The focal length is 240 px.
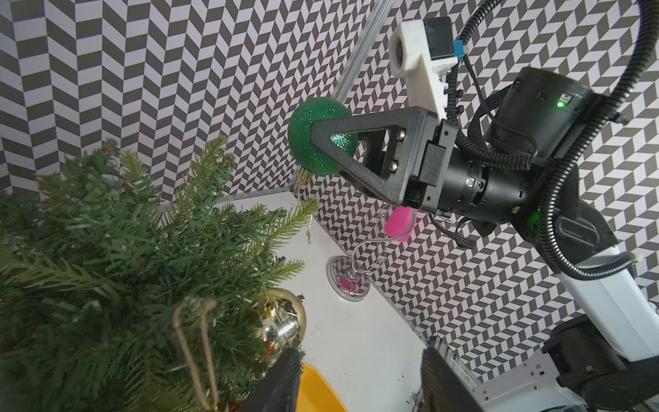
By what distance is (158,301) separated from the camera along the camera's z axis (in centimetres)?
13.2

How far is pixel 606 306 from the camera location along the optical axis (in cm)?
23.3

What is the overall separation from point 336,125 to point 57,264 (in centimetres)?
17.7

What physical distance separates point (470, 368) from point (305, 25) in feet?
3.181

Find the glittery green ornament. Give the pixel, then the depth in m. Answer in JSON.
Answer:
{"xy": [300, 135], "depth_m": 0.186}

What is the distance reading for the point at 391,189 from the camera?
17.2 cm

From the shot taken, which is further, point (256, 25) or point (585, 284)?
point (256, 25)

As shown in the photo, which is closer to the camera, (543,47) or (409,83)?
(409,83)

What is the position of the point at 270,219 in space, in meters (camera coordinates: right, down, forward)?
(-0.045, 0.011, 0.191)

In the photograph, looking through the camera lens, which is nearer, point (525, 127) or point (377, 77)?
point (525, 127)

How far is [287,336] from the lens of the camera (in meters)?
0.179

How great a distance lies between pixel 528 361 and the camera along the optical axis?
36.0cm

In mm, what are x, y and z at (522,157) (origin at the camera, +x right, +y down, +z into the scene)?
(161, -38, 194)

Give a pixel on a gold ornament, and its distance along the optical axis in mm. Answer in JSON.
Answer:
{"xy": [282, 320], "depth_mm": 178}

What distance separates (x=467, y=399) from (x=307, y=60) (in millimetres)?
645

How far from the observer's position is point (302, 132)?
0.606 ft

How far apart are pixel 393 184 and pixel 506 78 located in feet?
1.878

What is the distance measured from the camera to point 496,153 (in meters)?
0.202

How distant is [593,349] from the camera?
0.287m
